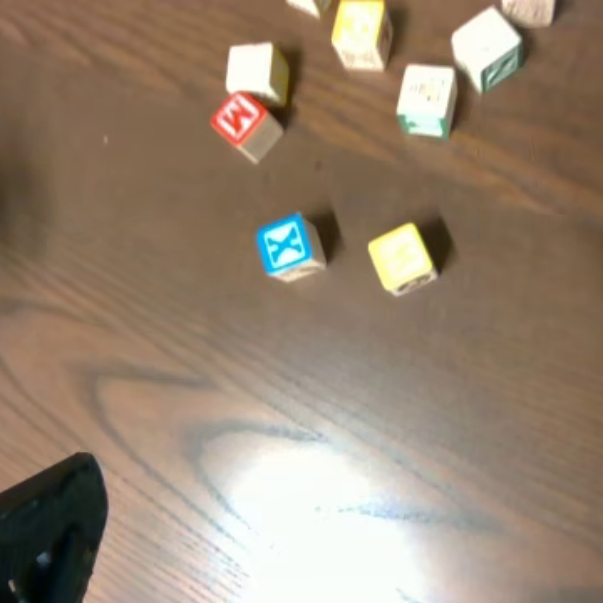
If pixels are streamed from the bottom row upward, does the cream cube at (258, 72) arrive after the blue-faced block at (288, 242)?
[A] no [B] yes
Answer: [B]
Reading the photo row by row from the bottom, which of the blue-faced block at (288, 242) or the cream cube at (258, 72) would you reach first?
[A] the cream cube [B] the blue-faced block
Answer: [B]
